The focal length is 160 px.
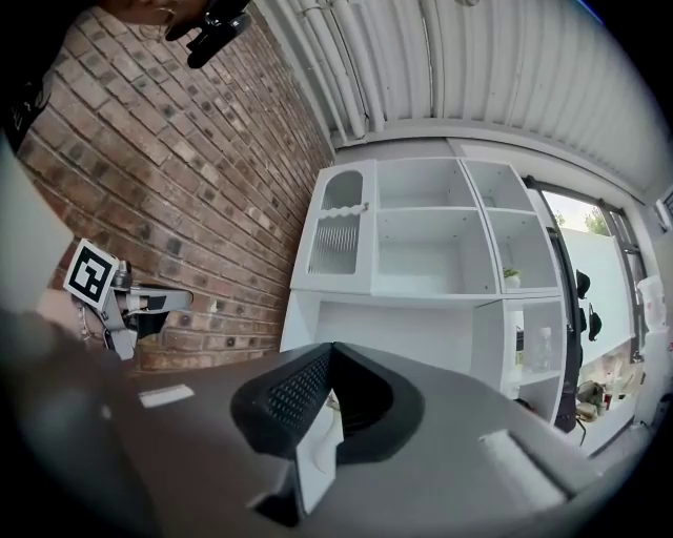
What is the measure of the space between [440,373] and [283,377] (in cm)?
7.3

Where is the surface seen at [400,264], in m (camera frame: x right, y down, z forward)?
(0.311, -0.010, 0.726)

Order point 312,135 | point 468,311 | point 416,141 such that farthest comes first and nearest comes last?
point 416,141
point 312,135
point 468,311

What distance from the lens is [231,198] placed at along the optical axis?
17.73 inches

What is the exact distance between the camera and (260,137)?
0.52m

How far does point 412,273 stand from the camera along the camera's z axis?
27.23 inches

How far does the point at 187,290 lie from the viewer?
13.08 inches

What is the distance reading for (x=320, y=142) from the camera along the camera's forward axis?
1.02 metres

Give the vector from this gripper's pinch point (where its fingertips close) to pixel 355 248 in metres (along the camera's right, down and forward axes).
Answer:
(0.078, -0.114, 0.428)

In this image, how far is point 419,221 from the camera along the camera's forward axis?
573 millimetres

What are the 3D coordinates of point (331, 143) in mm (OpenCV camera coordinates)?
(-30, -1129, 1241)

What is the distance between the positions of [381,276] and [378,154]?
1134 millimetres

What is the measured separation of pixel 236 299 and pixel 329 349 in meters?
0.51

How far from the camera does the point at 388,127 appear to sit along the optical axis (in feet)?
3.62

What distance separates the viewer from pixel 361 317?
2.393ft

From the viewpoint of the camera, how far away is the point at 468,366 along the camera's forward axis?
1.601ft

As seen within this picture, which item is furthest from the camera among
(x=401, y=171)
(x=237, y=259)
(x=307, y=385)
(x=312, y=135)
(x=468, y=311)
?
(x=312, y=135)

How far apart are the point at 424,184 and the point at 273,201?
75.8cm

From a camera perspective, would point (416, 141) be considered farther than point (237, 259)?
Yes

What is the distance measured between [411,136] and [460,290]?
4.457 ft

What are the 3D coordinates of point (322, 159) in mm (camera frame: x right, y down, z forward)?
(-96, -814, 1068)

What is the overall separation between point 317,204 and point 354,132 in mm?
868

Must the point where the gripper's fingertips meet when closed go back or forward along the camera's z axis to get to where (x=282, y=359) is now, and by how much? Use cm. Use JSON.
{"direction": "back", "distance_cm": 2.6}

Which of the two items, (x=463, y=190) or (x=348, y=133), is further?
(x=348, y=133)

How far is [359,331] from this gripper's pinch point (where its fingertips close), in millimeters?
668

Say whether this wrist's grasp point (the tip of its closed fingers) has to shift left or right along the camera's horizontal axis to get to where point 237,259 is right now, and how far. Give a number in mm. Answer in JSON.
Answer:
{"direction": "left", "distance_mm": 325}

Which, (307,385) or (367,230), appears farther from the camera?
(367,230)
